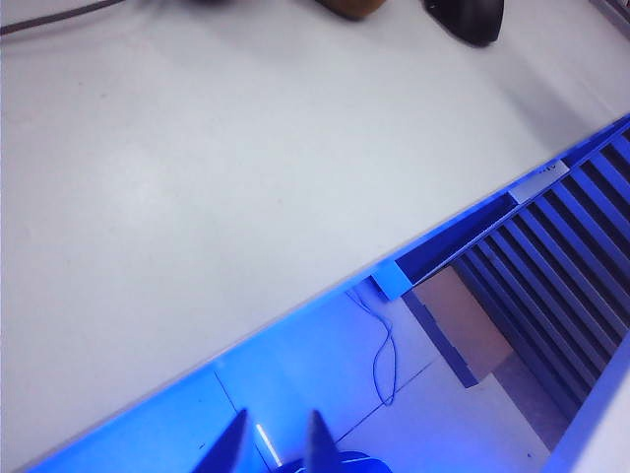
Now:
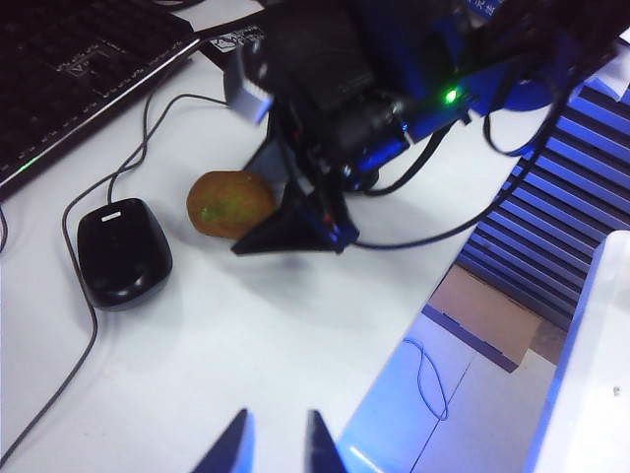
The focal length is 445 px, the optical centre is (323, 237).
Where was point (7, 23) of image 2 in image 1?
out of view
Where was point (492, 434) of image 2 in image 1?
[428, 438]
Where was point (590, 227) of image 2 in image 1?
[607, 271]
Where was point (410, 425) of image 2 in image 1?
[352, 397]
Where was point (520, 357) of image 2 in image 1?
[481, 376]
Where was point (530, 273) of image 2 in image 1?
[522, 300]
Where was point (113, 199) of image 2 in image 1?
out of view
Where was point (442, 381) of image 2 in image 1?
[398, 369]
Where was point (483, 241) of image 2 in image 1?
[489, 252]
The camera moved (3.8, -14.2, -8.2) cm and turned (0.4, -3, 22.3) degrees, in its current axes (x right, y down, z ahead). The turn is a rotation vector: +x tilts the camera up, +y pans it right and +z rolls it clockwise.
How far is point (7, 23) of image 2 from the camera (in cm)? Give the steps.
Match in image 1: out of view, so can't triangulate
Depth ~ 42.8 cm
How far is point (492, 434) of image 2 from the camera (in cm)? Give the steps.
Match in image 1: (428, 438)
Lens distortion: small
With the camera's turn undone = (428, 438) rotated by (-0.4, 3, -22.3) degrees = (524, 385)
Shift in y = 385 - 434 = -49 px
Pixels from centre = 385 - 237 = 148 px
Depth = (focal length * move down - pixels from centre * move ahead) / shift = (445 * (-14.2) - 148 * (-8.2)) / (-49) = (-6319 - (-1213.6)) / (-49) = -5105.4 / (-49) = 104.2 cm
